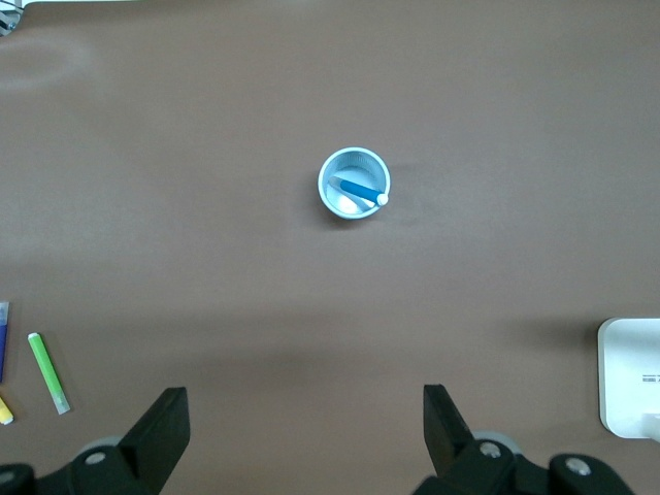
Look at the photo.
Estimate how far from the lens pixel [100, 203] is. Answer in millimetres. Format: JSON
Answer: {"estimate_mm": 616}
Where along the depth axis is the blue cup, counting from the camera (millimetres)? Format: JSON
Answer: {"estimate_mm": 538}
